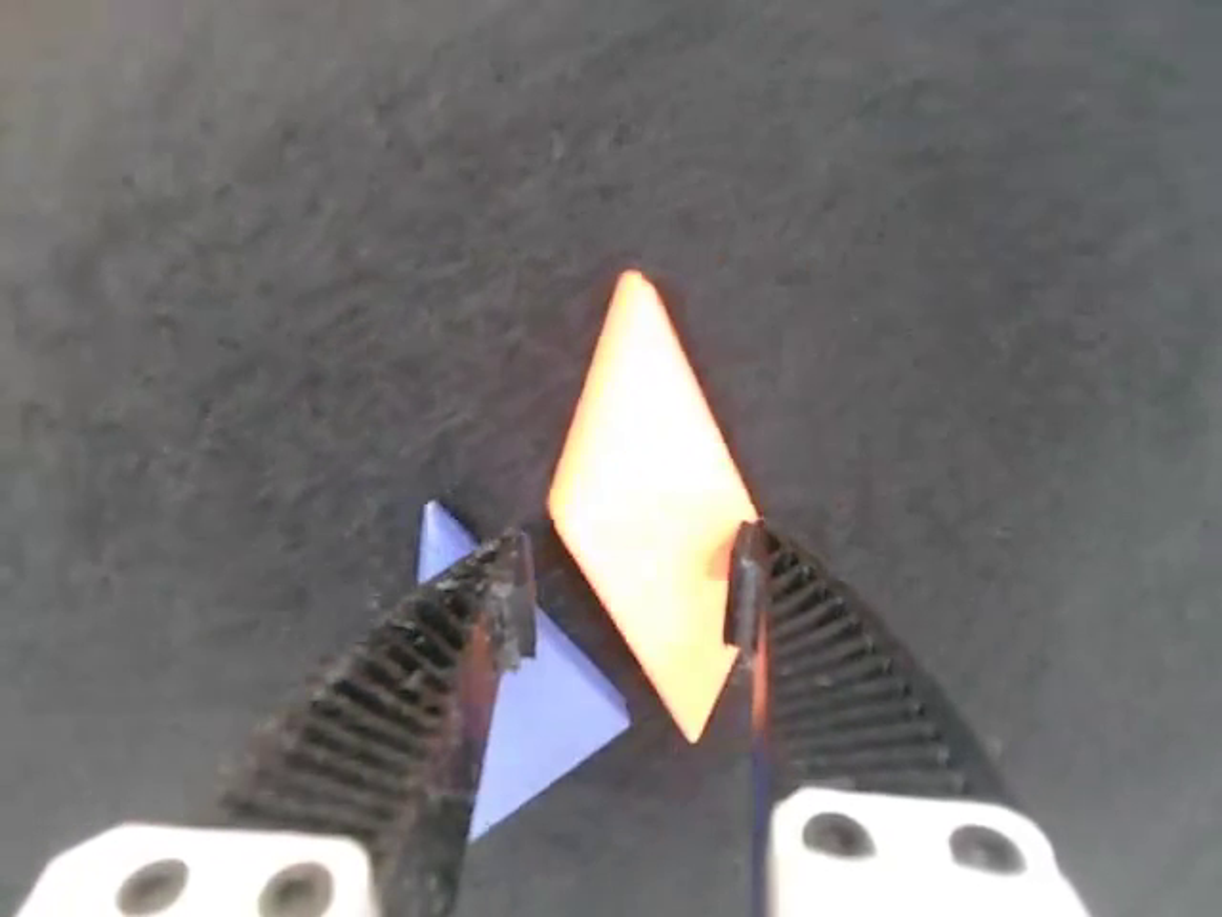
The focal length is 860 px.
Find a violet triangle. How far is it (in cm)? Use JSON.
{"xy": [537, 698], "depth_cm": 13.1}
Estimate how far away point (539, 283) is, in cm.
11.2
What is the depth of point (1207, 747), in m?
0.18
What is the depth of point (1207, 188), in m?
0.13
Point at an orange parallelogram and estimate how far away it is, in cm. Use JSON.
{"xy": [650, 488], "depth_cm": 12.1}
